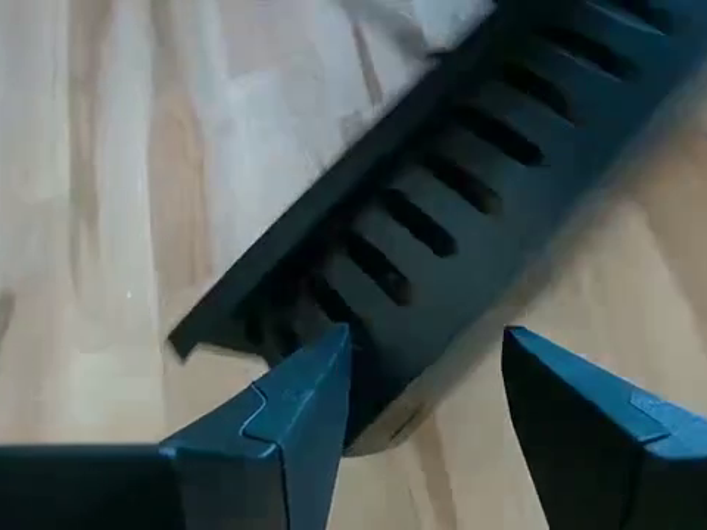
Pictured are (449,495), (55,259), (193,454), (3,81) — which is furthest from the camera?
(3,81)

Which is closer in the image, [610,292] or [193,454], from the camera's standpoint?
[193,454]

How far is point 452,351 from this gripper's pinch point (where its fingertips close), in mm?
7

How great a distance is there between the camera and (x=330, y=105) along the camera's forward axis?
0.563 ft

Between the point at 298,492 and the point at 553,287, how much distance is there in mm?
96

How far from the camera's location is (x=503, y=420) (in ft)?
0.416

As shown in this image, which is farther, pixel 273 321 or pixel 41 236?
pixel 41 236

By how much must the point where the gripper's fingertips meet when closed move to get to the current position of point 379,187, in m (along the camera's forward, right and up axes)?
(0.006, -0.012, 0.037)

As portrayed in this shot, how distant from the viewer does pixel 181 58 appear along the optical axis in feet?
0.659

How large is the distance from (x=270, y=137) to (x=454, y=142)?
86 millimetres

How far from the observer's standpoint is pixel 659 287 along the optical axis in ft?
0.401

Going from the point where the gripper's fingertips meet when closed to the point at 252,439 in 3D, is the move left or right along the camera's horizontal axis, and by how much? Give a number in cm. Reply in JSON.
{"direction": "left", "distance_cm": 3.0}

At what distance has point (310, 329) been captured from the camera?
0.110 metres

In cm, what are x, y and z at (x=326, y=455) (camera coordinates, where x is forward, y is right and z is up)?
(7.9, -0.4, -3.1)

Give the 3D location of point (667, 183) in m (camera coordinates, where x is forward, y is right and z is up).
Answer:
(0.128, 0.089, 0.023)

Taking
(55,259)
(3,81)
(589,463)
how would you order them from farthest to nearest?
(3,81), (55,259), (589,463)

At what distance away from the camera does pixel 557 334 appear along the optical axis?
12.8cm

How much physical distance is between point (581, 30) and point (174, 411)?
0.160 m

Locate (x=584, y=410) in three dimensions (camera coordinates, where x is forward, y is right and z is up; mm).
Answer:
(68, 34, -22)

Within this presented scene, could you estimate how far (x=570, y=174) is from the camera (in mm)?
99

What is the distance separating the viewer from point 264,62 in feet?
0.611

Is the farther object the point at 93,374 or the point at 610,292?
the point at 93,374

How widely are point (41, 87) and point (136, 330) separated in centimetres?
13.2

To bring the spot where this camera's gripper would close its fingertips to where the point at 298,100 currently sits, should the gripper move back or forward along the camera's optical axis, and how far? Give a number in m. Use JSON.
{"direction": "forward", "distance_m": 0.069}

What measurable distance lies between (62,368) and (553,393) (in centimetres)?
17.3

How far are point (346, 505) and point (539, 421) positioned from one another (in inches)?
2.87

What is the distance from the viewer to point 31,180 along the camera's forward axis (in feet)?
0.693
